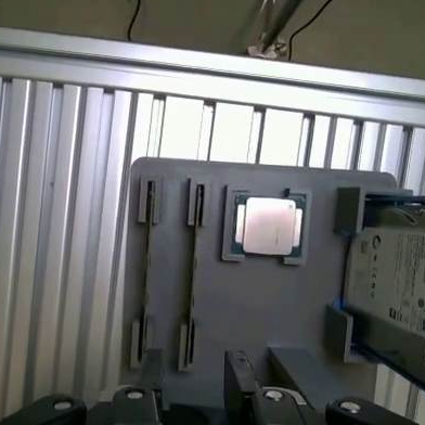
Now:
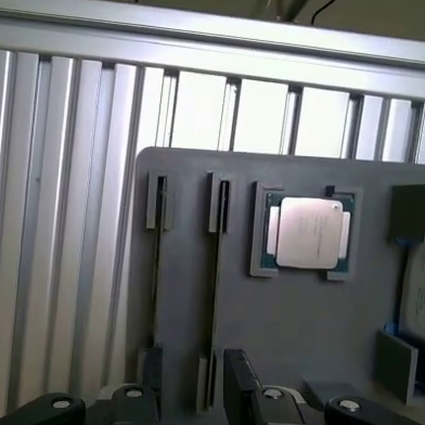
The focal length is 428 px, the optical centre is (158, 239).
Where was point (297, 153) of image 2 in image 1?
[261, 161]
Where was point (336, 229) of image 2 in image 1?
[291, 223]
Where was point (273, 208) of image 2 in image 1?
[240, 206]
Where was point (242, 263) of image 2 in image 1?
[215, 250]
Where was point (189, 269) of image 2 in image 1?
[173, 255]
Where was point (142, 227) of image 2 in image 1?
[135, 221]
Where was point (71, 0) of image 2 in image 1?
[79, 39]
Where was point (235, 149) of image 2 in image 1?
[211, 158]
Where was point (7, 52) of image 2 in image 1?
[27, 81]
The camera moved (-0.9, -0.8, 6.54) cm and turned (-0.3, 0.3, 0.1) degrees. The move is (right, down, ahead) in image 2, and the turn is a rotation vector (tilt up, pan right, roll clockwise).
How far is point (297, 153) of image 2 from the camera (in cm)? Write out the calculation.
Match in image 1: (261, 161)
Lens distortion: small
Without the rotation = (261, 161) rotated by (0.3, -0.3, -0.1) degrees = (259, 159)
Shift in x = 259 − 297 = -38 px
Pixels from centre = 259 − 158 = 101 px
Depth = (focal length × move right − pixels from centre × move ahead) / shift = (428 × (-0.9) − 101 × 6.54) / (-38) = (-385.2 − 660.54) / (-38) = -1045.74 / (-38) = 27.5 cm
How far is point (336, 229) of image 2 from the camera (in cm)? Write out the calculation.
Match in image 1: (291, 223)
Lens distortion: small
Without the rotation = (291, 223) rotated by (0.3, -0.3, -0.1) degrees = (289, 221)
Shift in x = 289 − 336 = -47 px
Pixels from centre = 289 − 158 = 131 px
Depth = (focal length × move right − pixels from centre × move ahead) / shift = (428 × (-0.9) − 131 × 6.54) / (-47) = (-385.2 − 856.74) / (-47) = -1241.94 / (-47) = 26.4 cm
